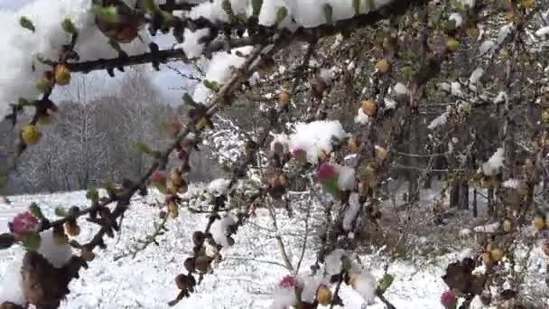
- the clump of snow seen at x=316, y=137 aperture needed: 42 mm
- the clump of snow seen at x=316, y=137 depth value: 611 mm
